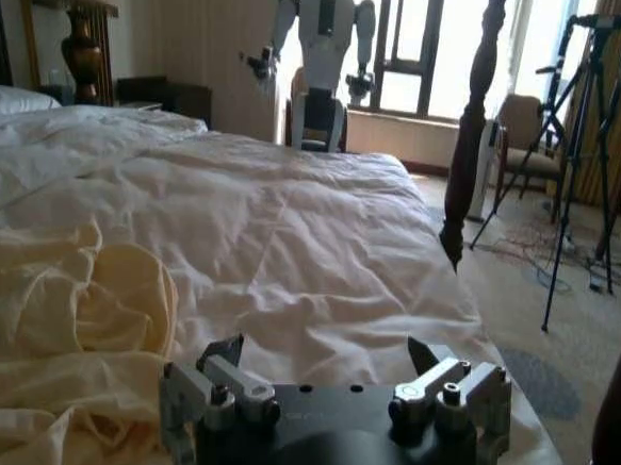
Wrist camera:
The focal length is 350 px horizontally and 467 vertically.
is the point at x=25, y=125 nearer to camera compared to the point at x=296, y=346
Return a boolean.

False

Estimate the distance from the camera to the point at x=401, y=369. Give it in cm.

48 cm.

Tell me how far into the scene the point at x=506, y=263 sits, measured from the camera. Give it in cm.

248 cm.

Does the point at x=530, y=206 appear closer to the camera than the point at x=74, y=370 in this picture? Return a boolean.

False

what is distance between the point at x=296, y=346 and the point at x=74, y=370
Give it in cm.

28 cm.

What is the depth value of the point at x=66, y=196 (cm)?

85 cm.

What is the distance between the point at x=401, y=369 and the point at x=66, y=196, measured point to point (cm)?

85 cm.

